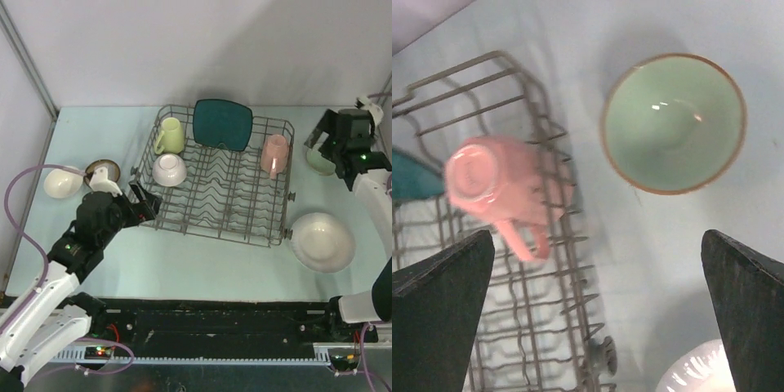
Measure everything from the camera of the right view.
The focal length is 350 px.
Question: Left or right: where is the pale green bowl near (673,122) relative to the jaws? Answer in a sentence.
Answer: From the hand's current position, the pale green bowl near (673,122) is to the right.

